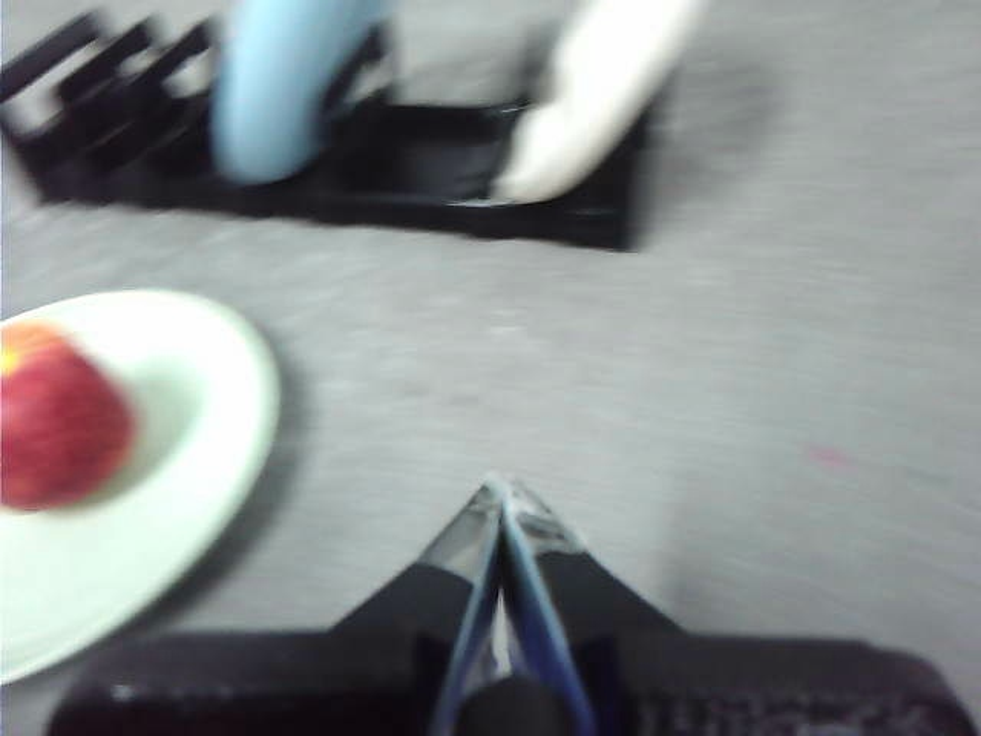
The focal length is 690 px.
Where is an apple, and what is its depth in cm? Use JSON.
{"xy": [66, 420], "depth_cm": 26.4}
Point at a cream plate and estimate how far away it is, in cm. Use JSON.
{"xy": [86, 563], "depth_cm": 28.1}
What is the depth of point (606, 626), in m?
0.08
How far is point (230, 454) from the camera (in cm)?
29.9
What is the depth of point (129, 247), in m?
0.42
